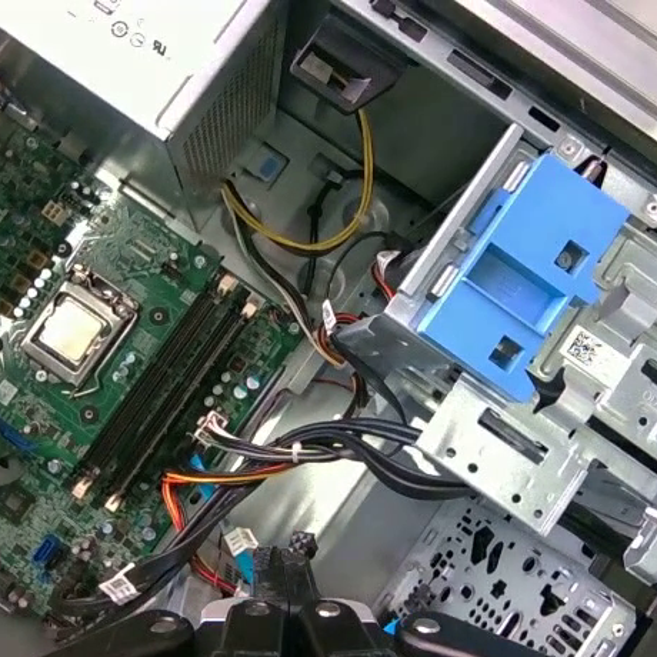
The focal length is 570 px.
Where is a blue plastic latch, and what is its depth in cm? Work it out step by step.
Position in the image: (543, 234)
Endpoints: (463, 365), (589, 181)
Size in pixels = sqrt((589 - 463)^2 + (365 - 181)^2) = 223 px
True size: about 8.2 cm
Distance = focal length * true size / size in pixels = 570 * 8.2 / 223 = 21.0 cm
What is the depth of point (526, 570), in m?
0.27
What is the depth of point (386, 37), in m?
0.21
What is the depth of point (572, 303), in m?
0.21
